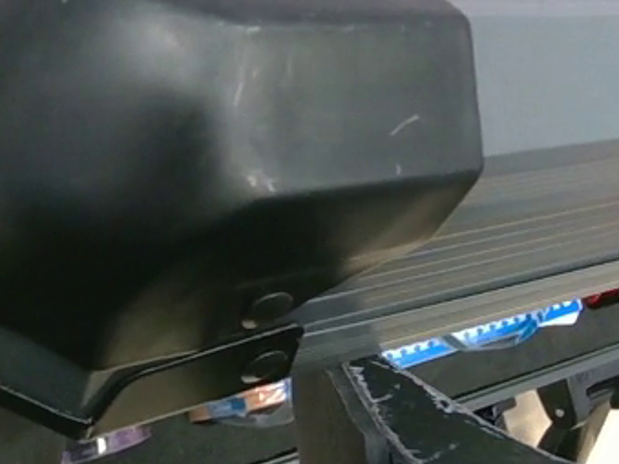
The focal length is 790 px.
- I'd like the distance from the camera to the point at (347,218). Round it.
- Maybe 8 centimetres.
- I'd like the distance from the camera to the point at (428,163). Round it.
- Maybe 8 centimetres.
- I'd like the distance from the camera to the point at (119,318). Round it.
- Maybe 8 centimetres.
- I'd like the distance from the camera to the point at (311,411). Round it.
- Maybe 12 centimetres.
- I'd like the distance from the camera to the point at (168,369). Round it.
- Maybe 9 centimetres.
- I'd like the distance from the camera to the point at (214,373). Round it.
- Maybe 10 centimetres.
